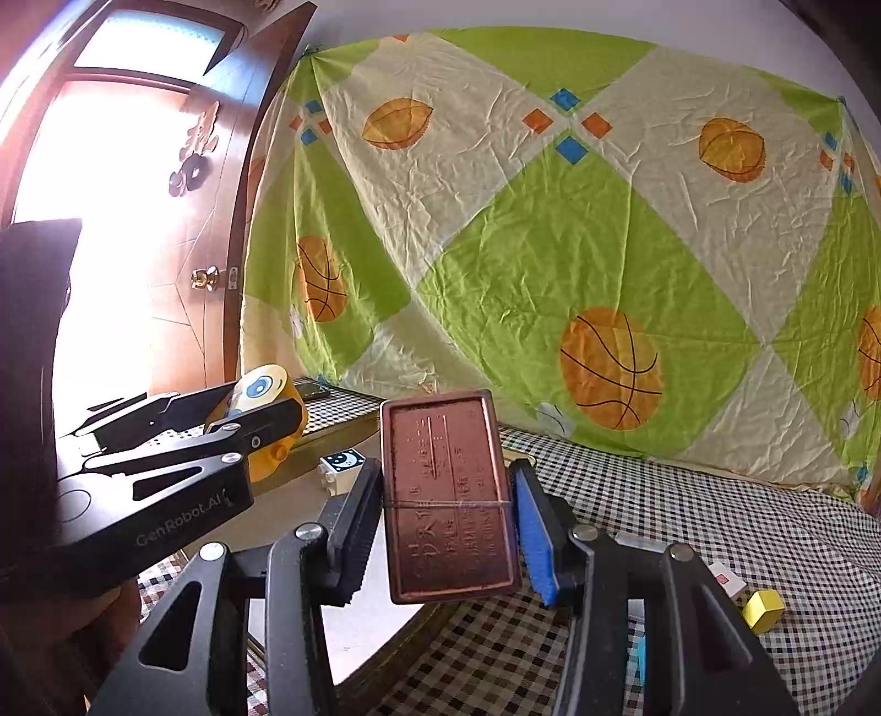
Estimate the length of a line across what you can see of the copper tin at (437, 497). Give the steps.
True size ≈ 4.1 cm
Endpoints: (384, 503), (509, 490)
Apparent size = √((509 − 384)² + (503 − 490)²) = 126 px
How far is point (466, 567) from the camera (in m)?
0.092
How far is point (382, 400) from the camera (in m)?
0.592
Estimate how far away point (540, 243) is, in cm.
41.7
